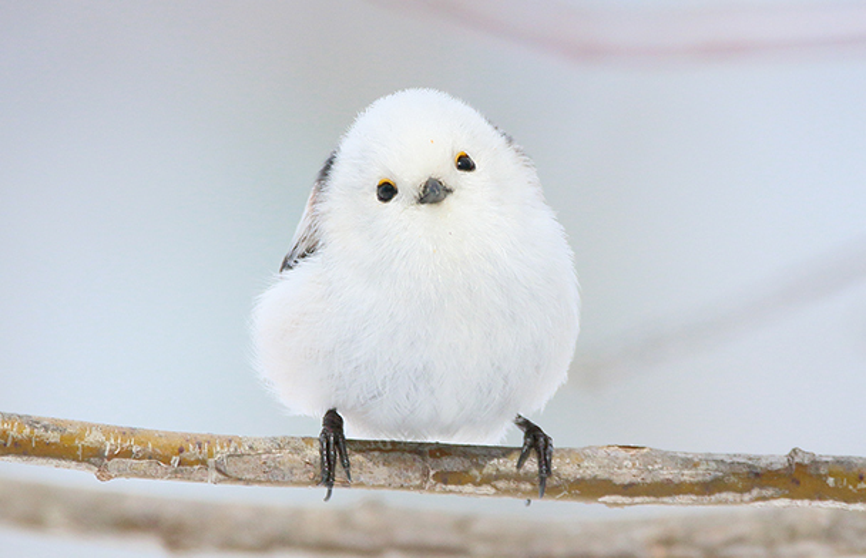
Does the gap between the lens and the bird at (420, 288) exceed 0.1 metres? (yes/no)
yes
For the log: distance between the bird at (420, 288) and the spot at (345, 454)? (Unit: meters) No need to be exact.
0.03 metres
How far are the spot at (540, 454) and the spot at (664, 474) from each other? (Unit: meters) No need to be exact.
0.02 metres
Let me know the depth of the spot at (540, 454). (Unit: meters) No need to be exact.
0.22 metres
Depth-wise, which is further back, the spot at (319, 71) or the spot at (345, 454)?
the spot at (319, 71)
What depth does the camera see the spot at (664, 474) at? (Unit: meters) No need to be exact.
0.21 metres
